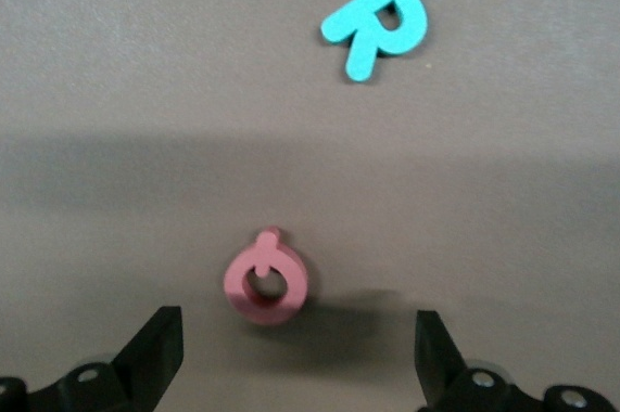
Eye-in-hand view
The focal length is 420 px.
Input: need to line the fingers up with the round pink letter near 265,281, which way, left or right?
Output: left
Input: As viewed from the wrist camera, by how much is the round pink letter near 265,281 above or below the gripper's line? (Unit: cm) Roughly is fine. Use signs: + is down.
Output: -2
